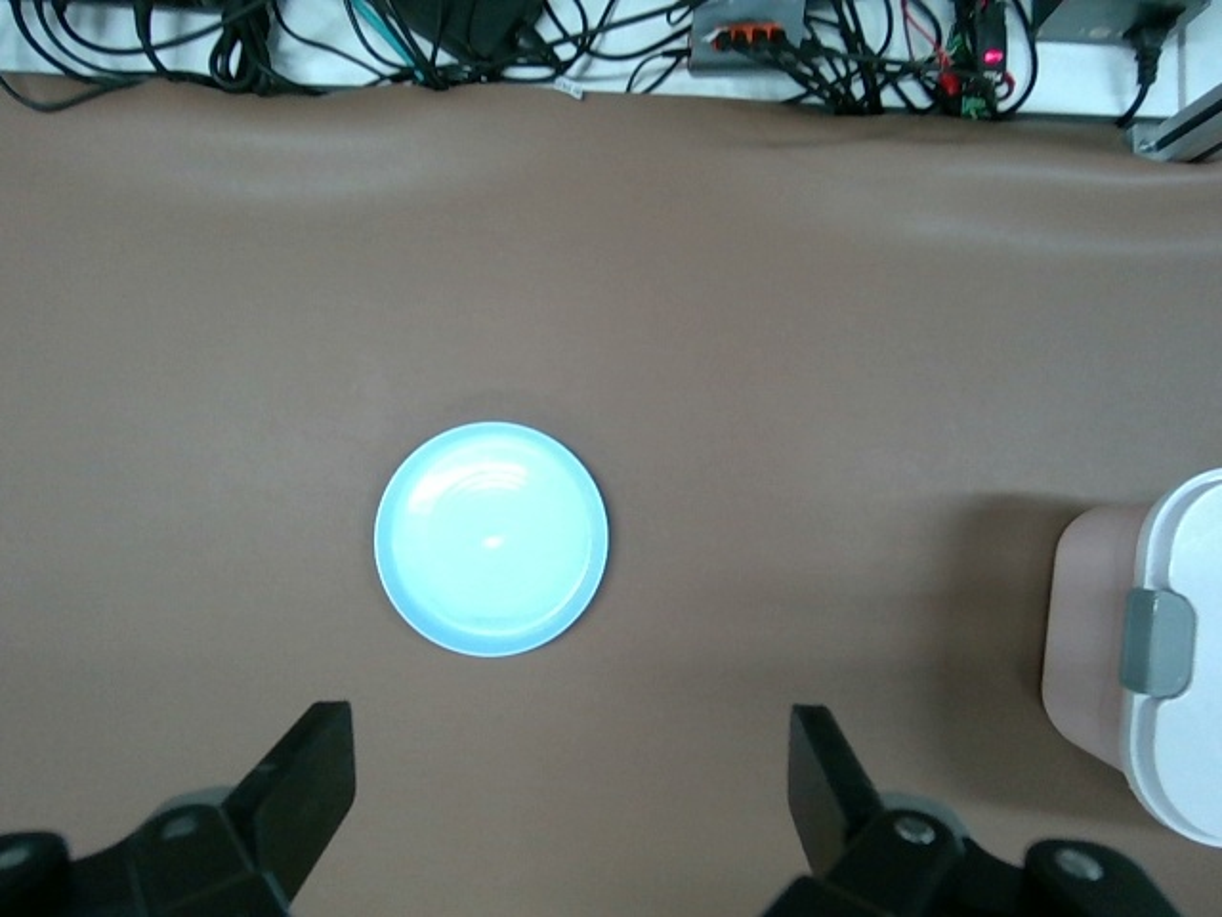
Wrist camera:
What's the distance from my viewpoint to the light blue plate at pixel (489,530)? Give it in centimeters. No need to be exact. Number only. 60
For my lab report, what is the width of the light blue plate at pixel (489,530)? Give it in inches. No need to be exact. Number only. 7
